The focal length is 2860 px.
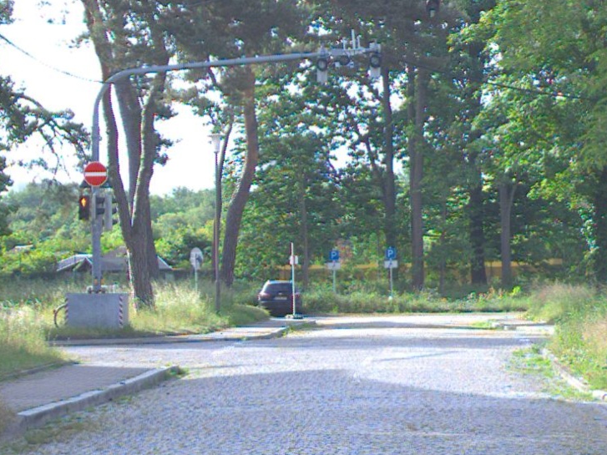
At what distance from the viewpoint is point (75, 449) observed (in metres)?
26.4

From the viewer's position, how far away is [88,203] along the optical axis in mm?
73325

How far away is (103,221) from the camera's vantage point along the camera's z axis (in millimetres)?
70349

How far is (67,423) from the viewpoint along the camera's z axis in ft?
99.3
